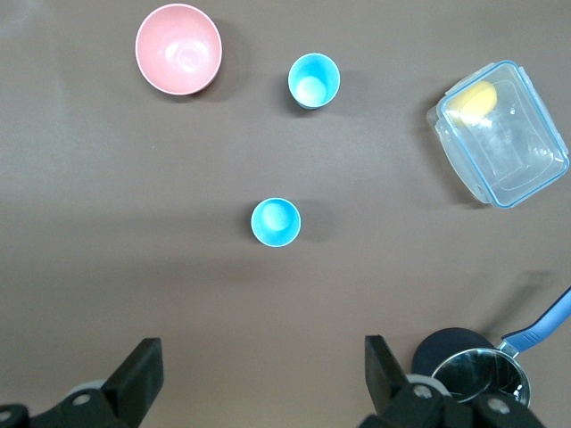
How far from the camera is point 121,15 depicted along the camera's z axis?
571mm

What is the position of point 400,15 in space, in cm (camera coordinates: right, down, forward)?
(18.6, -33.0, 56.5)

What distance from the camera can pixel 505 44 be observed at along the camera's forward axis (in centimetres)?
56.8

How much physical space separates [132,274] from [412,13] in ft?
2.18

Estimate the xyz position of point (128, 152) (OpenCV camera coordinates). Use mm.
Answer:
(-280, -111, 603)

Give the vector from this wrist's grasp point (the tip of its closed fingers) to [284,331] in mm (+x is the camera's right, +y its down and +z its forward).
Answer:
(4, 157, 481)

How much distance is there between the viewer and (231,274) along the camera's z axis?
2.072ft

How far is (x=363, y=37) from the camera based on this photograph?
57.1 cm

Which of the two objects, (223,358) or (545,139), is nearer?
(545,139)

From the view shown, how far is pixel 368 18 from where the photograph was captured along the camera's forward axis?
0.57 meters

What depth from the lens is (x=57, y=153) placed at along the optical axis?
60.4 centimetres

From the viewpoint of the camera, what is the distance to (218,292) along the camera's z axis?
63.7cm

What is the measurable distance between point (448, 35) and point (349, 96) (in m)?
0.19

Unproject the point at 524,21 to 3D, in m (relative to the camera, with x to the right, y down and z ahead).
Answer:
(0.389, -0.319, 0.563)

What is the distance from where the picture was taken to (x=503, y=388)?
587mm

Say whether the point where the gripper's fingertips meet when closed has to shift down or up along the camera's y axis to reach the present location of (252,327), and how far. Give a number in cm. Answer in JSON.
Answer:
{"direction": "down", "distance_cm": 15.0}

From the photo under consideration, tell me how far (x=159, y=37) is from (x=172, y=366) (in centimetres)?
58.7

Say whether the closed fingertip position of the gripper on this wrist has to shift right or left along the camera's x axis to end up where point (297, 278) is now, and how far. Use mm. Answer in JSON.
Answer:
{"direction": "right", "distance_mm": 29}

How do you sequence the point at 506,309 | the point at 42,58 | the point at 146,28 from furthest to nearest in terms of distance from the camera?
the point at 506,309 > the point at 42,58 > the point at 146,28

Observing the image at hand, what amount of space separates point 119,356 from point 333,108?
0.61 m

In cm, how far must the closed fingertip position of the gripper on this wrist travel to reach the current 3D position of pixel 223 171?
47.4

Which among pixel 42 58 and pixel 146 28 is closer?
pixel 146 28

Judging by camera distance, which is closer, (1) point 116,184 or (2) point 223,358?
(1) point 116,184

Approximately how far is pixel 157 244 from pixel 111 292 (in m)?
0.13

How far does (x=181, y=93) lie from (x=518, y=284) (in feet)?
2.23

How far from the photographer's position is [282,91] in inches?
23.04

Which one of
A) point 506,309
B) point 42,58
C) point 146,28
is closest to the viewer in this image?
point 146,28
